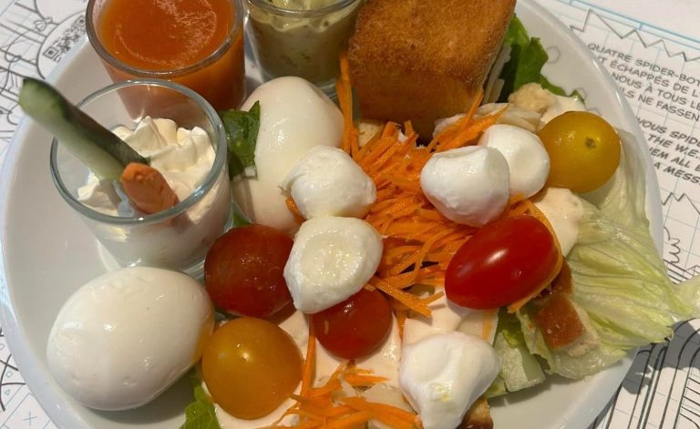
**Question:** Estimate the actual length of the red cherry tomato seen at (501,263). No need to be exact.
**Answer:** Roughly 4 centimetres.

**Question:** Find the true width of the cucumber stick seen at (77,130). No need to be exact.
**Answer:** roughly 1 centimetre

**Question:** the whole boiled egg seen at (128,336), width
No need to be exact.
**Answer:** I'd put it at 4 centimetres.

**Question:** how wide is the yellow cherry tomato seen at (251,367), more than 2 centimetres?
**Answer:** yes

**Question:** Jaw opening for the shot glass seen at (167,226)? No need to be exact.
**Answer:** Looks like 5 centimetres.

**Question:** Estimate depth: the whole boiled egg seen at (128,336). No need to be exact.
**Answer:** It's 28 centimetres away.

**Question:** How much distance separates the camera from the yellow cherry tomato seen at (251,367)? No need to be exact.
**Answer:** Estimated at 29 centimetres.

